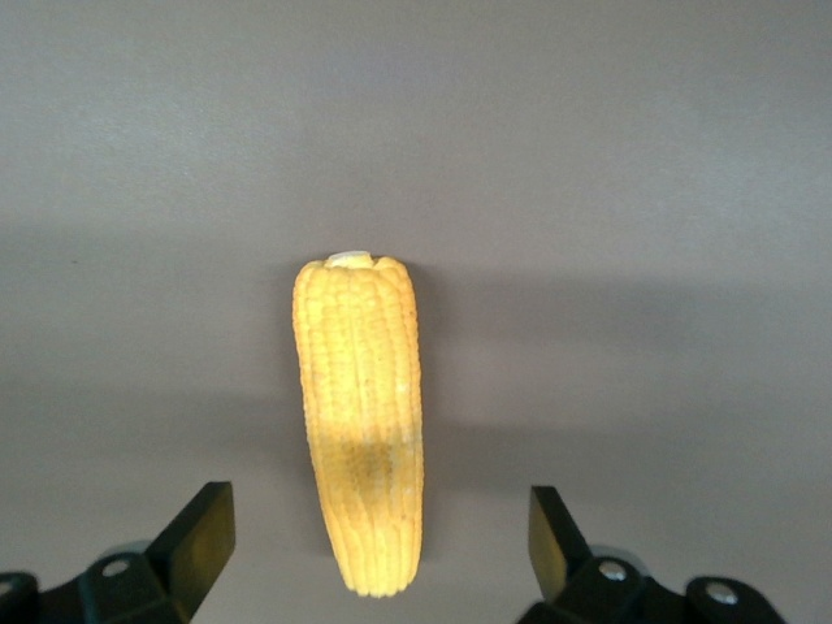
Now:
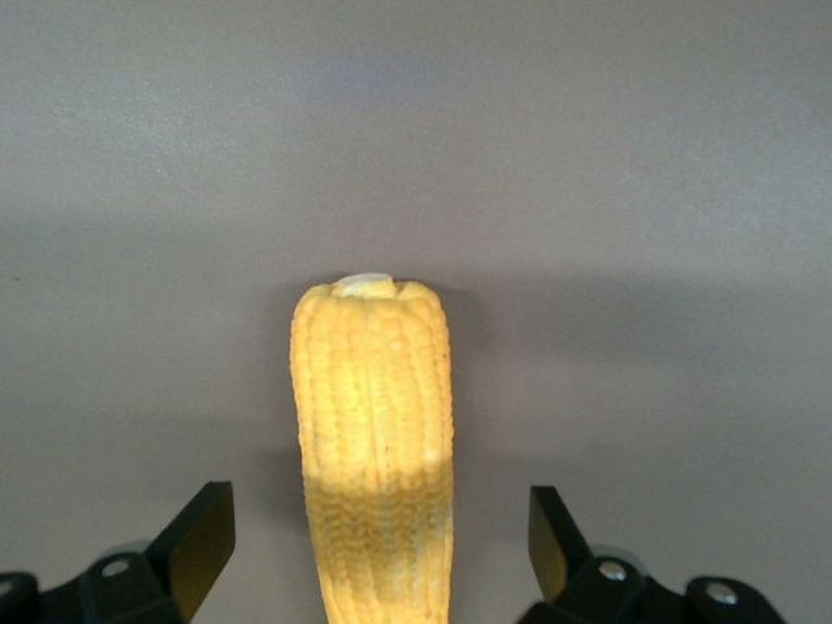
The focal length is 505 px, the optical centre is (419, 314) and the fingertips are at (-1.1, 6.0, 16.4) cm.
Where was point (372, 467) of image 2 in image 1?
[356, 395]
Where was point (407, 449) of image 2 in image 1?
[382, 382]
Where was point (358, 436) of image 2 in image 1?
[345, 371]
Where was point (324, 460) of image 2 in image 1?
[320, 393]
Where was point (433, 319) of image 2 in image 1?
[401, 283]
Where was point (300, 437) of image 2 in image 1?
[302, 378]
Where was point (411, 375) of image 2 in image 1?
[384, 325]
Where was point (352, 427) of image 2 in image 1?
[341, 365]
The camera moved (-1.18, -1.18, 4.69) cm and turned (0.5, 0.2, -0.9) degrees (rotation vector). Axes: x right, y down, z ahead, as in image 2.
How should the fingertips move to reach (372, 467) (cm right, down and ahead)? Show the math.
Match in image 1: (356, 395)
Lens distortion: small
With the camera's turn undone = (356, 395) rotated by (-0.5, -0.2, 0.9) degrees = (353, 399)
Parallax in y = 399 − 467 = -68 px
Pixels from centre = 399 − 314 = 85 px
Depth = (focal length × move down − pixels from centre × move ahead) / parallax = (505 × (-1.18) − 85 × 4.69) / (-68) = (-595.9 − 398.65) / (-68) = -994.55 / (-68) = 14.6 cm
Right of the camera = (x − centre x) × depth / focal length = (372 − 419) × 14.6 / 505 = -1.4 cm
Down from the camera = (y − centre y) × depth / focal length = (467 − 314) × 14.6 / 505 = 4.4 cm
From the fingertips = (right, down, depth) − fingertips = (-1.4, 4.4, 14.6) − (-1.1, 6.0, 16.4) = (-0.3, -1.6, -1.8) cm
Between the fingers? maybe
